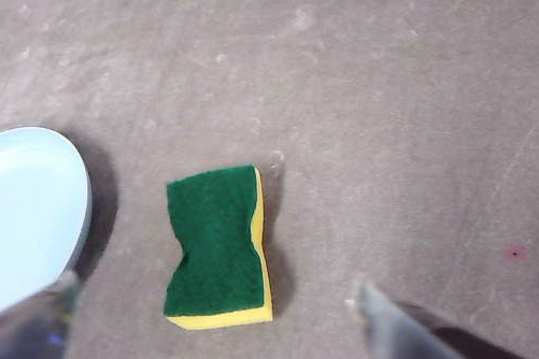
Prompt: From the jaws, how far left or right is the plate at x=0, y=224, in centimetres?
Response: 19.5 centimeters left or so.

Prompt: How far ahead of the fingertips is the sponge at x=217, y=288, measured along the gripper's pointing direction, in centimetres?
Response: 14.1 centimeters or so.

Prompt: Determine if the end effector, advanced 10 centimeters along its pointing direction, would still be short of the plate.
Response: yes

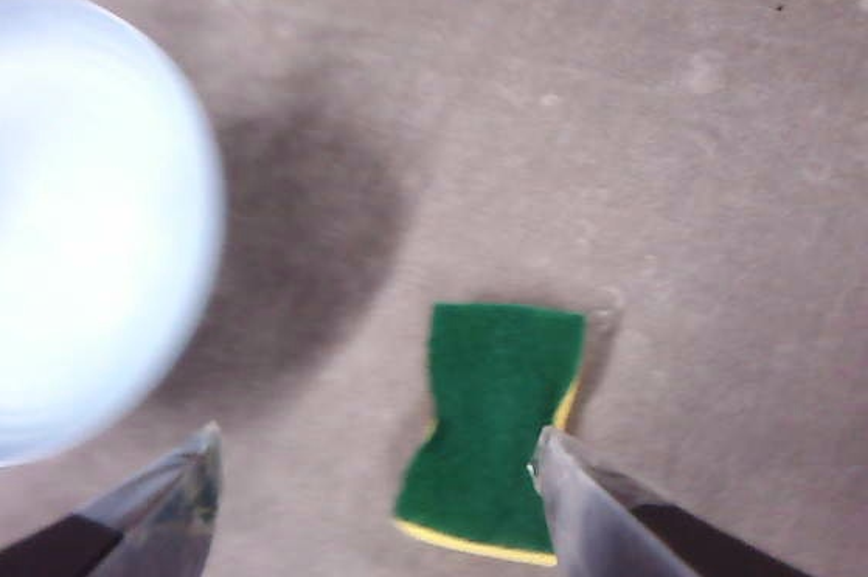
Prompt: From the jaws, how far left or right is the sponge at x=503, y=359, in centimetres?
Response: 5.2 centimeters right or so.

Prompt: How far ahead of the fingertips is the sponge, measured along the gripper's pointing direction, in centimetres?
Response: 15.4 centimeters or so.

